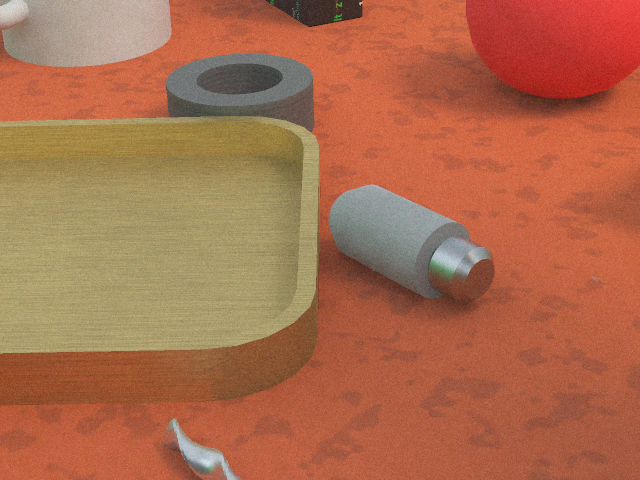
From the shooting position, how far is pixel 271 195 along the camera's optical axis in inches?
15.87

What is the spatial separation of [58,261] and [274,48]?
7.97 inches

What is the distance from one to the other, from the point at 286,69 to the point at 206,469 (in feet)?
0.712

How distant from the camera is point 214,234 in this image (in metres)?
0.380

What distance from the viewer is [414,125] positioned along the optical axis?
1.506 ft

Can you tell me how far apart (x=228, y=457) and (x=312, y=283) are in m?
0.059

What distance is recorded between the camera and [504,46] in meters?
0.452

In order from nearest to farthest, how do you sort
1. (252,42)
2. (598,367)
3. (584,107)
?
(598,367) → (584,107) → (252,42)

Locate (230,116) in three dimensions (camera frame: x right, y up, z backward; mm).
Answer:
(-31, 43, -431)

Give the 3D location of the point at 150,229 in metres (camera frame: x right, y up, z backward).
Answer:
(-0.053, 0.003, -0.384)

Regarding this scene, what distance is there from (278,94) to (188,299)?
11.8cm

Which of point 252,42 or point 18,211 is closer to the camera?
point 18,211

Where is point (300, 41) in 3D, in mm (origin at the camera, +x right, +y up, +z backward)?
(-9, 88, -546)

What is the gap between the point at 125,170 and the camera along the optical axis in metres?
0.424

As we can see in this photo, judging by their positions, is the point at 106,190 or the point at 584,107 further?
the point at 584,107

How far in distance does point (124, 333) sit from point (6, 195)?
101 mm

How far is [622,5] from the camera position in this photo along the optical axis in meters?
0.438

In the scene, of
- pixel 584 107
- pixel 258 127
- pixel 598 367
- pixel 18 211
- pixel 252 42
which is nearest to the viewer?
pixel 598 367

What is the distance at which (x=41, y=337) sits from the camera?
33.1cm

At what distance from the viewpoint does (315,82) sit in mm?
501

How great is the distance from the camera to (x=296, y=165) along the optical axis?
42.1 centimetres

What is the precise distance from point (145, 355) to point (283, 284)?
2.44 inches

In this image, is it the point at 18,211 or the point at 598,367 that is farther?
the point at 18,211
